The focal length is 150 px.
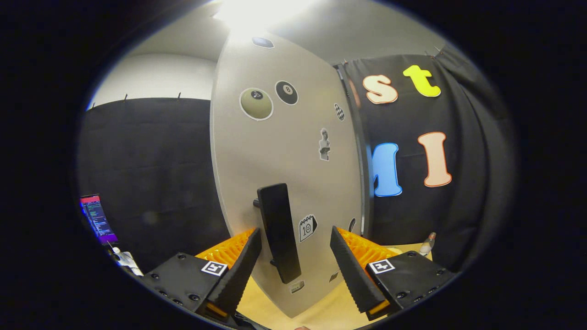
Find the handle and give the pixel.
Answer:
(279, 231)

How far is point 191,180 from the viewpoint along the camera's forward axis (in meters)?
0.89

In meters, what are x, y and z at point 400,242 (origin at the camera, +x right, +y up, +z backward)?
(0.552, -0.440, -0.579)

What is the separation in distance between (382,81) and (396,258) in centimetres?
89.9

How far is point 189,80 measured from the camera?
0.97 metres

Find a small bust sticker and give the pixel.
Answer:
(324, 144)

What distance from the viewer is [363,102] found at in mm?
668

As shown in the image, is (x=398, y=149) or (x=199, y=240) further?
(x=199, y=240)

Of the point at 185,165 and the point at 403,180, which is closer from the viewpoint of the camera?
the point at 403,180

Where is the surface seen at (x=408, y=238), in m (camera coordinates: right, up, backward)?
(0.585, -0.405, -0.549)

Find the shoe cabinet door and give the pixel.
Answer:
[284,151]

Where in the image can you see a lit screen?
(97, 219)

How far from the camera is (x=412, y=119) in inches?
20.68

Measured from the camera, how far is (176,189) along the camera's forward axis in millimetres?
791

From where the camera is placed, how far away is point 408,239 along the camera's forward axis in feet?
1.80

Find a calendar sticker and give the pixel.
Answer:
(307,227)

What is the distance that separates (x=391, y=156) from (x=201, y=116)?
1375 millimetres

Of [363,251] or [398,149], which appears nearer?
[363,251]

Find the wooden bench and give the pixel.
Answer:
(321, 311)

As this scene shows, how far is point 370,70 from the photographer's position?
0.60 meters

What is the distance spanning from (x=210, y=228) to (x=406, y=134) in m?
1.42

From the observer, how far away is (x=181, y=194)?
2.673 ft

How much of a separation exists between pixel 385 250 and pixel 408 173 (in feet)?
2.17
